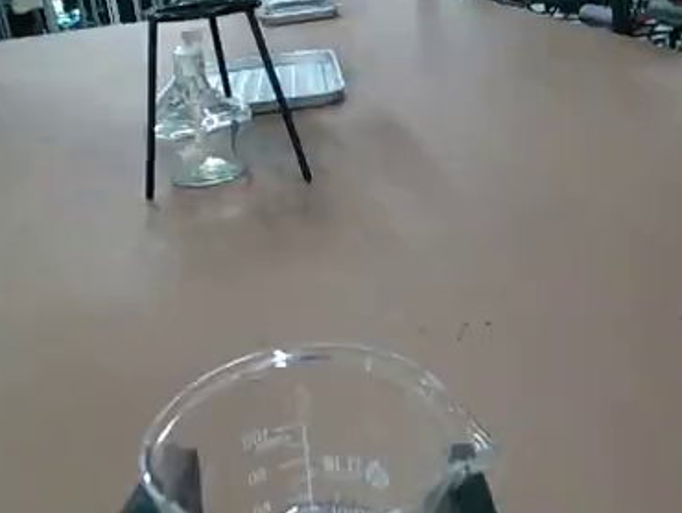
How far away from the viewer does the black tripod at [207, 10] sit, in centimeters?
It's 46.1 cm away.
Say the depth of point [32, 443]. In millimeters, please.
277 mm from the camera.
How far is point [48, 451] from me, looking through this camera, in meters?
About 0.272 m.
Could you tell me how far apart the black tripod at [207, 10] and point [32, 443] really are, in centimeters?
That's roughly 29.8 cm.
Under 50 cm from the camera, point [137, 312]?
Yes
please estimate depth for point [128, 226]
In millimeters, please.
Maybe 473 mm.
